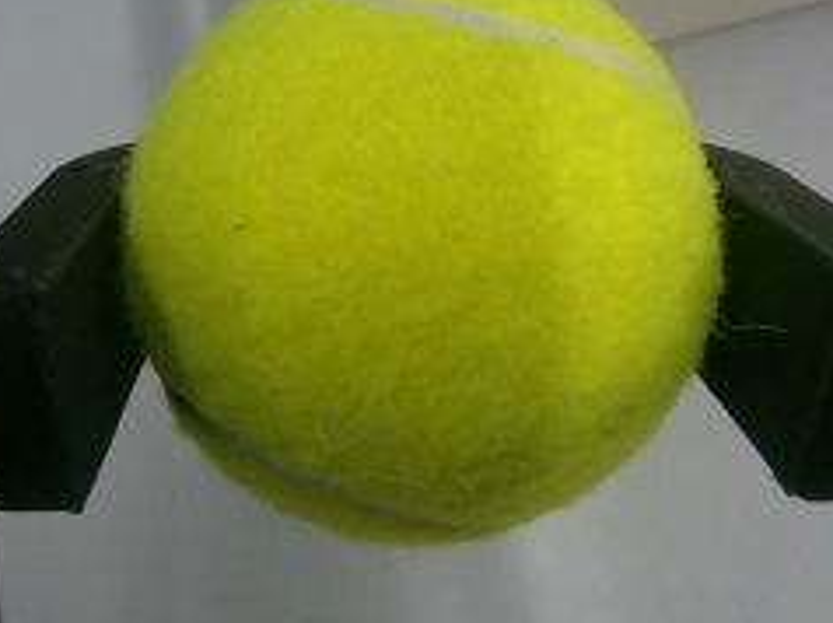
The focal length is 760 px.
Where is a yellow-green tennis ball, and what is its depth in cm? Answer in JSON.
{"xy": [421, 218], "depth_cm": 6.8}
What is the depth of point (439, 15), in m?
0.075
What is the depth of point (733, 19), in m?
0.198
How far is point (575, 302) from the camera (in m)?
0.069
